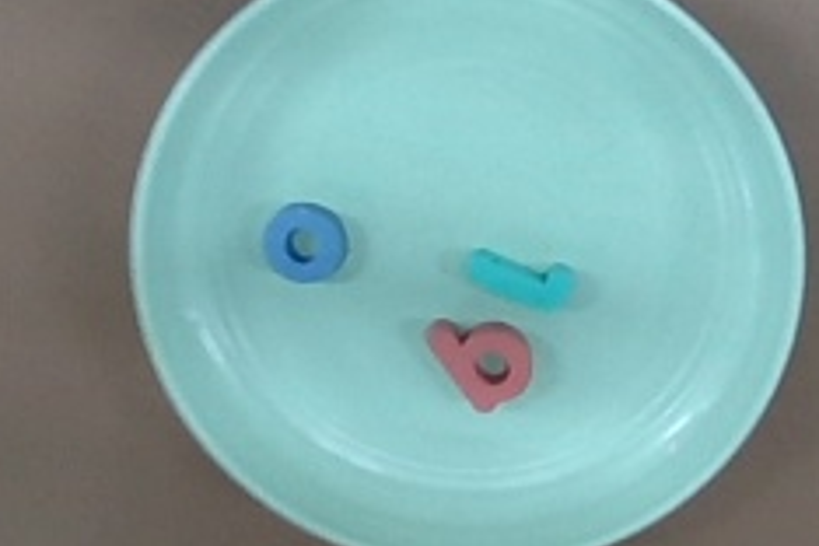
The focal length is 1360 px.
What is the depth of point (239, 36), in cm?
39.2
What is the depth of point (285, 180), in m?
0.420
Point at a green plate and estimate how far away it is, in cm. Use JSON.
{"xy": [505, 96], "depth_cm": 41.0}
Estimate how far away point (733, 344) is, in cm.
41.1
